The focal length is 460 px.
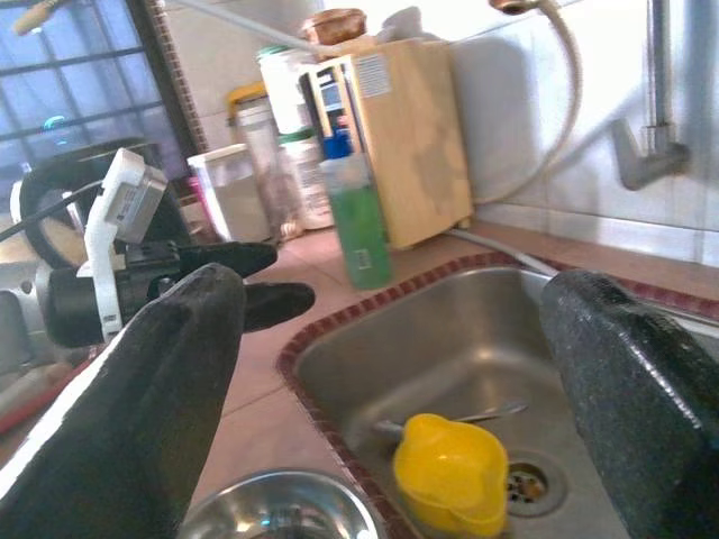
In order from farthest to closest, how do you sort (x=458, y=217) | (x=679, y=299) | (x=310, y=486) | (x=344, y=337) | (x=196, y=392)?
(x=458, y=217)
(x=344, y=337)
(x=679, y=299)
(x=310, y=486)
(x=196, y=392)

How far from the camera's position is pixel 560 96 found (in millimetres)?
532

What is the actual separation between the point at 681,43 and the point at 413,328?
0.40 m

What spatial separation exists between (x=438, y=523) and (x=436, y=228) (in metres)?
0.39

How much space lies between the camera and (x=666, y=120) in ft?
1.38

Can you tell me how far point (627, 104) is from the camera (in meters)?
0.47

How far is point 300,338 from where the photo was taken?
1.732ft

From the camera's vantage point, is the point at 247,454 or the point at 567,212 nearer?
the point at 247,454

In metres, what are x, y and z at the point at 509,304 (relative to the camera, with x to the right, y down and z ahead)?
(0.194, 0.051, 0.590)

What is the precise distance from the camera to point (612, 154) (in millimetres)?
503

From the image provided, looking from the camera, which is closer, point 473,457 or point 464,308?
point 473,457

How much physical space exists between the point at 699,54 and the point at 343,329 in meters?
0.44

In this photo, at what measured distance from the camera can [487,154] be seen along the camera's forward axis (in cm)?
67.3

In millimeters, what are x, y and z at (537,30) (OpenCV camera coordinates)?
(207, -274, 526)

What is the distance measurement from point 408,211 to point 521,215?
166 millimetres

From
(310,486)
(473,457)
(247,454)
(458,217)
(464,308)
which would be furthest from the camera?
(458,217)

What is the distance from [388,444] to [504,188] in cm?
39.3

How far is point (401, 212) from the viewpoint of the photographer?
0.64m

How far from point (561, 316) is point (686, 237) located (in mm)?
479

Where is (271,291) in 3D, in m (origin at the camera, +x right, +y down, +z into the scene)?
(-0.053, 0.015, 0.270)

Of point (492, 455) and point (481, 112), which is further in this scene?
point (481, 112)

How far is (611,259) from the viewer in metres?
0.52

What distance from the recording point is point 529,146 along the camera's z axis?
1.966 ft
